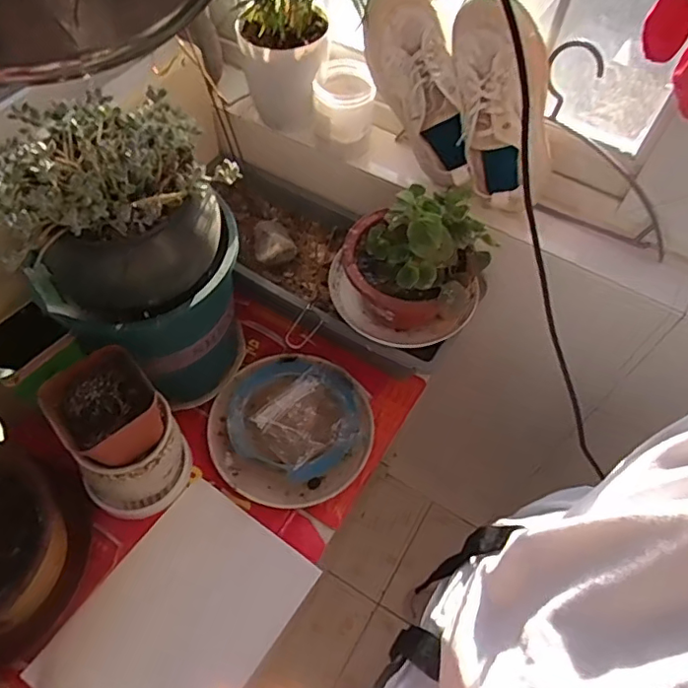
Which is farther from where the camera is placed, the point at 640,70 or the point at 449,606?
the point at 640,70

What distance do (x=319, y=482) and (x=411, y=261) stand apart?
325 millimetres

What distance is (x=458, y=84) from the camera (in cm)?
69.6

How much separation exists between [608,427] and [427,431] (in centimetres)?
63.6

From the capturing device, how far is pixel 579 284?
2.483ft

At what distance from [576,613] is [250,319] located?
2.290ft

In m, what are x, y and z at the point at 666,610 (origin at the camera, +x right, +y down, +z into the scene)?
(0.133, 0.110, 0.234)

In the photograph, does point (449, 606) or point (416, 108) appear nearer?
point (449, 606)

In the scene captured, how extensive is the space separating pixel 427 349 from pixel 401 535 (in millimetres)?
953

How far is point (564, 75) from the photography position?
70.2cm

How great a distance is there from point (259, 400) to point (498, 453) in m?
0.870

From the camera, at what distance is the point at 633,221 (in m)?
0.747

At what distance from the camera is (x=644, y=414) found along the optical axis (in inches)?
32.67

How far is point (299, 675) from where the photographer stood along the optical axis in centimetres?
127.8

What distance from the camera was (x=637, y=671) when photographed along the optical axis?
0.233m

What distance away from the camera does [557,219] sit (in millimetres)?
776

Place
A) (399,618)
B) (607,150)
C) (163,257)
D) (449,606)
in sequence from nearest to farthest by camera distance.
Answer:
(449,606)
(163,257)
(607,150)
(399,618)

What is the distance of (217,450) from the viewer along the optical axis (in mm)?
762

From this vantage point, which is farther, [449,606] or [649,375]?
[649,375]

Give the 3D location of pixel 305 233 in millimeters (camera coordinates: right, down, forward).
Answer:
(-62, -175, 890)

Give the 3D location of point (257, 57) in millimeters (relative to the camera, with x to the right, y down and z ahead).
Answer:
(-114, -375, 741)

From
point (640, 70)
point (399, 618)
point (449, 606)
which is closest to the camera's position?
point (449, 606)

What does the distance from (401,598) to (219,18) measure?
132.7 cm
